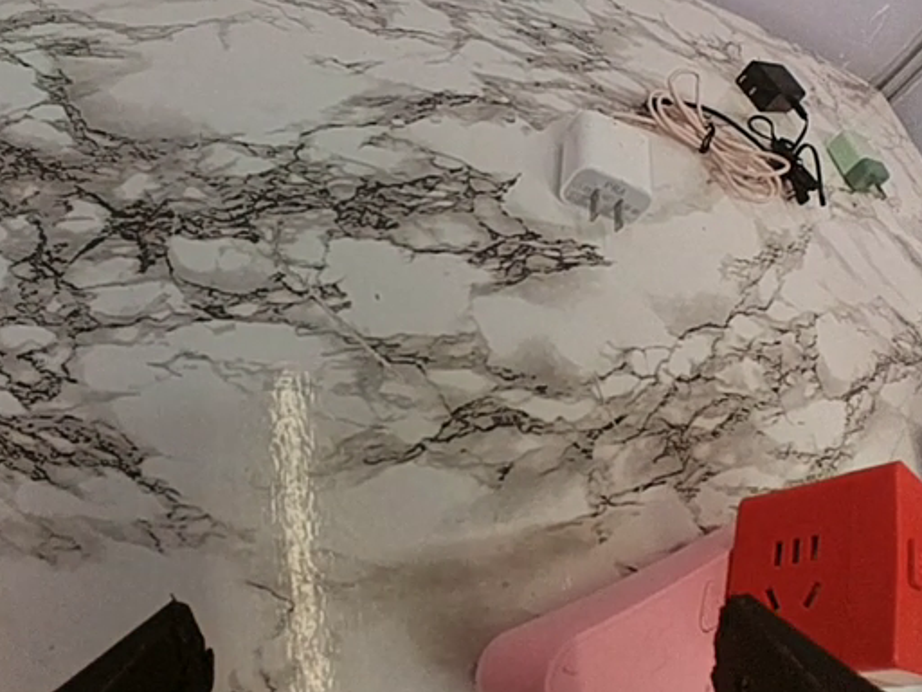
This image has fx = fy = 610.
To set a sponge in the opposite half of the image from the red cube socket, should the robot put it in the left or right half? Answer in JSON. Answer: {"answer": "left"}
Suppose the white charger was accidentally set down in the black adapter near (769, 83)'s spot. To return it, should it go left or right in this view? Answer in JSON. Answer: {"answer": "left"}
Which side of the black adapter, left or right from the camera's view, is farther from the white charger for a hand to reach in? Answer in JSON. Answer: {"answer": "right"}
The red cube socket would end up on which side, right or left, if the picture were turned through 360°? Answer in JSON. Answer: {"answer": "right"}
